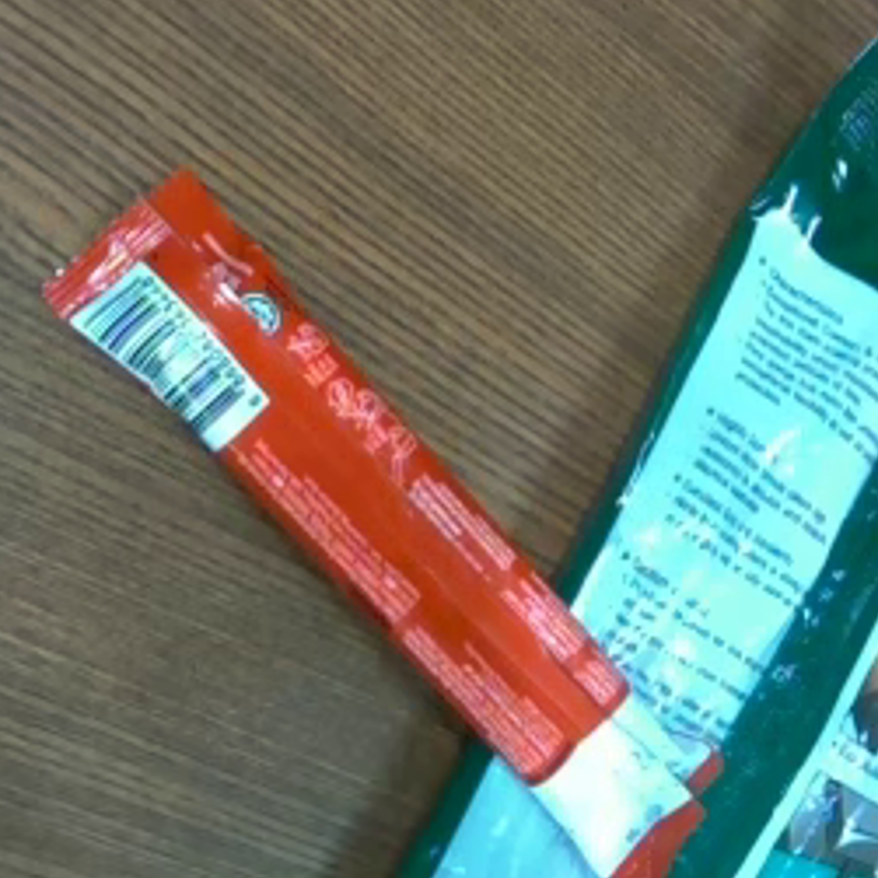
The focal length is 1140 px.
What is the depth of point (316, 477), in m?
0.198
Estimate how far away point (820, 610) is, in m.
0.237
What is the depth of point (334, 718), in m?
0.216
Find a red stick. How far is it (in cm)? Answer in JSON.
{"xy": [341, 484], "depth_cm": 19.9}
